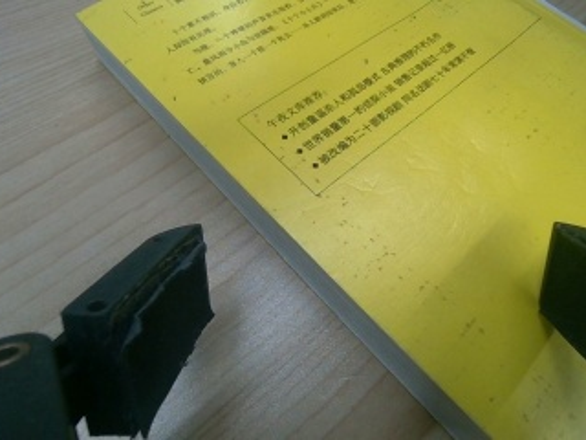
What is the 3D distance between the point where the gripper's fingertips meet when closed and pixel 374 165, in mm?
23

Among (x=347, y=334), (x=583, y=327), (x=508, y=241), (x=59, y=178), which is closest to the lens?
(x=583, y=327)

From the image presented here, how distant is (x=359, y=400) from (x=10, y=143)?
0.450ft

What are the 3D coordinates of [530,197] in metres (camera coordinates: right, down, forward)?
(0.061, -0.006, 0.096)

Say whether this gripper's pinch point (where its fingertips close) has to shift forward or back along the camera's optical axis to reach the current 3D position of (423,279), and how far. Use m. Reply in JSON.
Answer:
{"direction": "back", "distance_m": 0.026}

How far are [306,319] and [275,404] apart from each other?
23 mm

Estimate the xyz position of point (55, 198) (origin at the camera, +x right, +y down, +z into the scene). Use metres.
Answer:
(-0.073, -0.007, 0.131)

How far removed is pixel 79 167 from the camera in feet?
0.446

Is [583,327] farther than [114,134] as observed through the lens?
No

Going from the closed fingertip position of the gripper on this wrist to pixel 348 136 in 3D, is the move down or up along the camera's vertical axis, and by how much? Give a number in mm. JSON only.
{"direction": "up", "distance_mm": 32}

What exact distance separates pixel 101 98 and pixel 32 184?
1.50 inches

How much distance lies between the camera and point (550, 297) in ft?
0.261

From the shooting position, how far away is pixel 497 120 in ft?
0.396

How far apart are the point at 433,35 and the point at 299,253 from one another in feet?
0.308

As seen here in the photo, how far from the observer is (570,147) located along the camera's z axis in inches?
4.57

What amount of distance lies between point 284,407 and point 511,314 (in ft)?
0.202

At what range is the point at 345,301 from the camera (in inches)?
3.98

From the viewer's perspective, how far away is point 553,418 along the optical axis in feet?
0.242

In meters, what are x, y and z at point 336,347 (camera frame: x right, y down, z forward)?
(0.012, 0.036, 0.111)

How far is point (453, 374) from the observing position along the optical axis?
0.253 ft

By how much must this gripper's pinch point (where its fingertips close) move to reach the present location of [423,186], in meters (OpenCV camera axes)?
(0.012, -0.016, -0.015)

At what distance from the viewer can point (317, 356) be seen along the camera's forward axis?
0.361ft

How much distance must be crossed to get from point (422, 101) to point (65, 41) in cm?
13.6

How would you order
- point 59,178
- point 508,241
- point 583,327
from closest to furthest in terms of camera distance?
point 583,327
point 508,241
point 59,178

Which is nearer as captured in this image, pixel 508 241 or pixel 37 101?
pixel 508 241

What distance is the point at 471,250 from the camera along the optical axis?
0.090 meters

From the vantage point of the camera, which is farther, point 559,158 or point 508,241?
point 559,158
